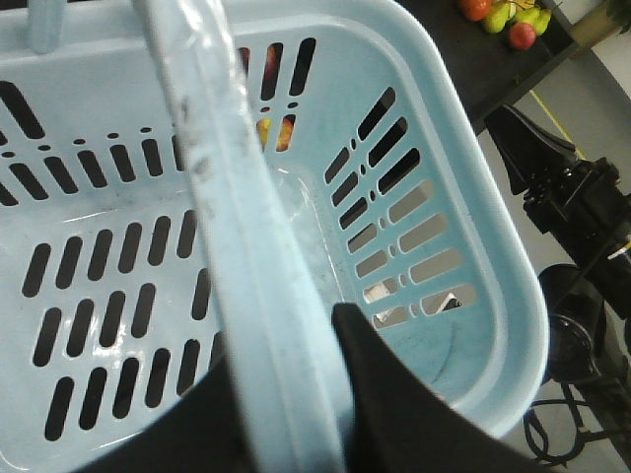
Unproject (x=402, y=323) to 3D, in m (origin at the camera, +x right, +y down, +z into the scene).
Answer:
(0.060, 0.058, 0.268)

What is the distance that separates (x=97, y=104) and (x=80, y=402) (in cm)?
17.2

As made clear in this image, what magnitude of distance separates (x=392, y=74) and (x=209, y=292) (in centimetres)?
18.2

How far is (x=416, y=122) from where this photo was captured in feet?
0.757

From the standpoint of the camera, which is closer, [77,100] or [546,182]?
[77,100]

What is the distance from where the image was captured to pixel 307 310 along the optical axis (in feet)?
0.260

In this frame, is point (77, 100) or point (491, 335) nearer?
point (491, 335)

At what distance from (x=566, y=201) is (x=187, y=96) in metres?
0.335

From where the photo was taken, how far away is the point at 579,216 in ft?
1.157

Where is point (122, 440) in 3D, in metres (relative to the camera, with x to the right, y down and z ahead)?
(-0.099, 0.130, 0.287)

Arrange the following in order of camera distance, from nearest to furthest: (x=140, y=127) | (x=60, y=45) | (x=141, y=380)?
1. (x=60, y=45)
2. (x=140, y=127)
3. (x=141, y=380)

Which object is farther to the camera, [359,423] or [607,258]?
[607,258]

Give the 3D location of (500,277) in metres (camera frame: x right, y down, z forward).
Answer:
(0.087, 0.025, 0.205)

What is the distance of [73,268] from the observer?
1.021ft

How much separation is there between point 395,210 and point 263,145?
0.099 metres

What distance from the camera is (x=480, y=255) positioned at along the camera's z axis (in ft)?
0.688

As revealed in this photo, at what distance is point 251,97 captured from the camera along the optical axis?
0.883 ft

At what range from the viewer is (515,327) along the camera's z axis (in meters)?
0.198

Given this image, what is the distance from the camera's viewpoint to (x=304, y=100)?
0.282m

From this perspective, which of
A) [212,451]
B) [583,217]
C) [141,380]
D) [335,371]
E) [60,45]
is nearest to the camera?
[212,451]

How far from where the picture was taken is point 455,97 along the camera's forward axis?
219 millimetres

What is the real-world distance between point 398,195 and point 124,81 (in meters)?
0.148

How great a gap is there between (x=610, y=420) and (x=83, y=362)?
0.436 meters
